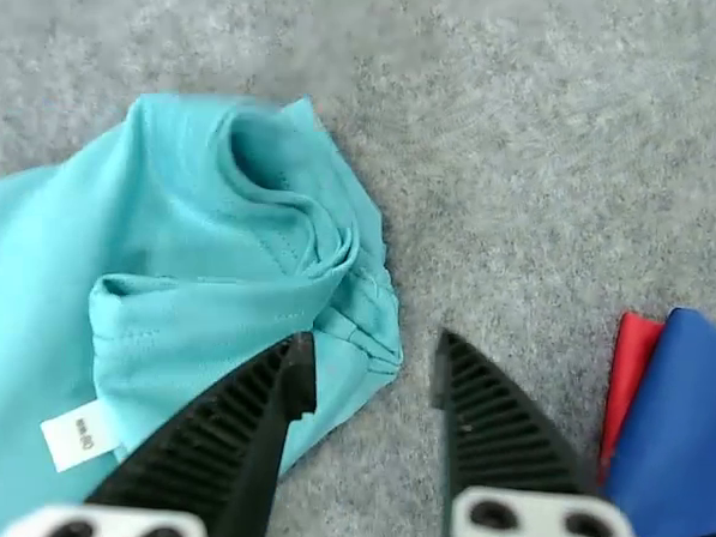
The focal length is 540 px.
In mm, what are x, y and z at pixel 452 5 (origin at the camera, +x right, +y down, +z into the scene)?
(38, -105, 219)

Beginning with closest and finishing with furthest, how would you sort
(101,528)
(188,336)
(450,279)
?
1. (101,528)
2. (188,336)
3. (450,279)

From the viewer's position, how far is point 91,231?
6.69 inches

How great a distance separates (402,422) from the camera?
0.198 meters

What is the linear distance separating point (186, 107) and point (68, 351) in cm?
8.6

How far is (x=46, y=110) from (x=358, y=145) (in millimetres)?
106

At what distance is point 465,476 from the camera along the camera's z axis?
0.283 feet

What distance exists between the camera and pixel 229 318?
0.172 metres

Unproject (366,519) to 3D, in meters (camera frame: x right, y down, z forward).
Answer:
(0.003, 0.087, 0.191)

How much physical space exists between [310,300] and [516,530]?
11.7 cm

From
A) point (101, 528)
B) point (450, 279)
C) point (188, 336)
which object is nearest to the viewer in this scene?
point (101, 528)

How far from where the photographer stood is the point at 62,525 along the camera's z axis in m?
0.071

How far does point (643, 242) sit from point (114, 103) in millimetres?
212

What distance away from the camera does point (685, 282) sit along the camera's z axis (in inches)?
9.27

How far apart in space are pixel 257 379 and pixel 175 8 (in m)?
0.146

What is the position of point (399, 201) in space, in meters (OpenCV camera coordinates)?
(0.016, -0.025, 0.206)

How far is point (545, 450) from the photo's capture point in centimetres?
9.2

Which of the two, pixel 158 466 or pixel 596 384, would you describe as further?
pixel 596 384

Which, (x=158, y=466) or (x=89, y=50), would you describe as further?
(x=89, y=50)

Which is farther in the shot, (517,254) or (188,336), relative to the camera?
(517,254)

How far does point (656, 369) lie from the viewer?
0.218m

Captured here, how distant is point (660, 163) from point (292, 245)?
0.163 m

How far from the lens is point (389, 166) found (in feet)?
0.675
